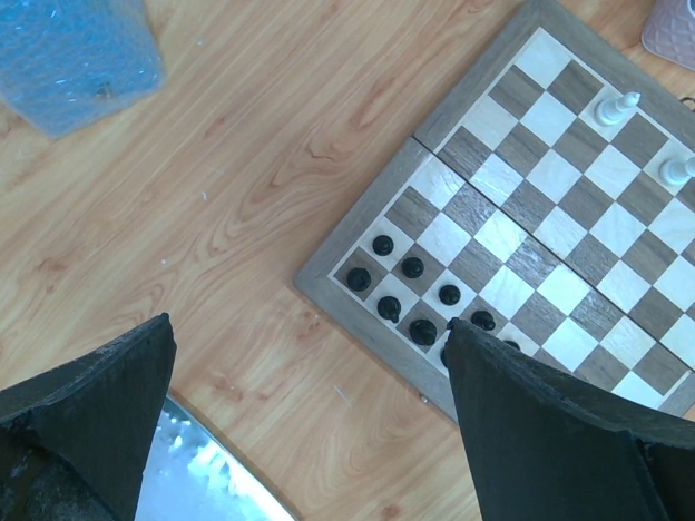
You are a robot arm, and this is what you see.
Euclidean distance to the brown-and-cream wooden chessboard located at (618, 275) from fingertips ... 31 centimeters
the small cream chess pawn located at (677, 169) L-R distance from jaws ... right 26 centimeters
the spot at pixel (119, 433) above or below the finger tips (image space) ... below
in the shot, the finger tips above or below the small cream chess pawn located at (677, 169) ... below
